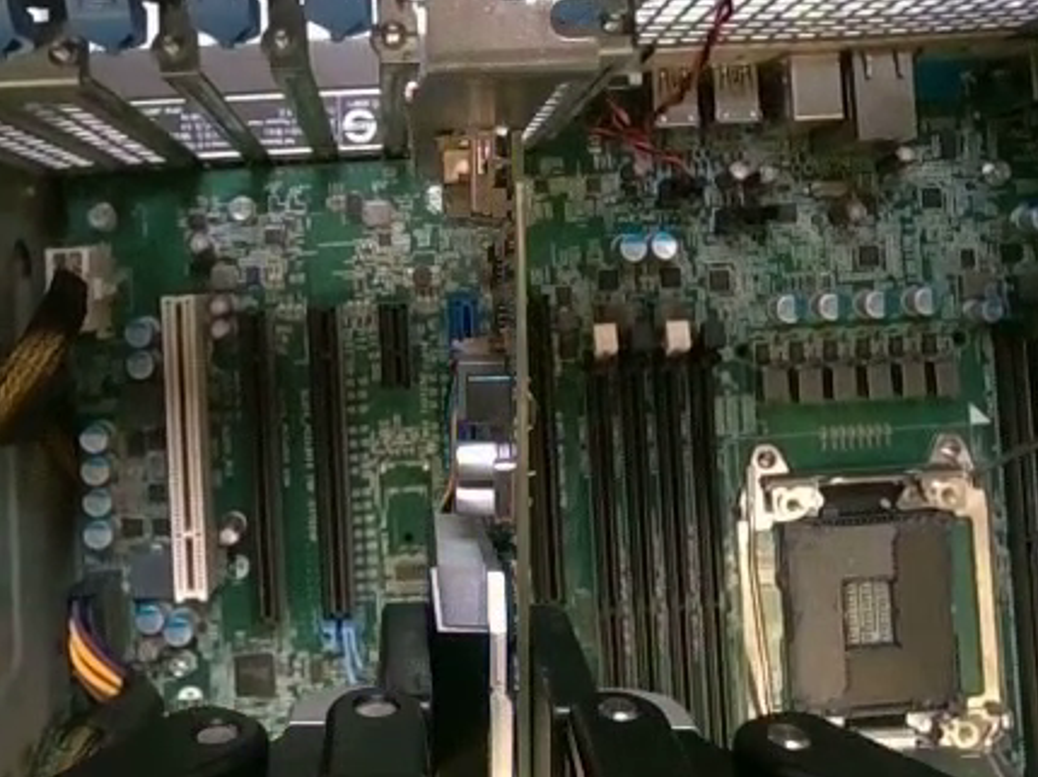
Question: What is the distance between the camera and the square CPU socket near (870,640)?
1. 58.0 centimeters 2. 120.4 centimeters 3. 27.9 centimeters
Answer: 3

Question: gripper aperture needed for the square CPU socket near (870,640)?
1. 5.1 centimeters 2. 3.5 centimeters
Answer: 1

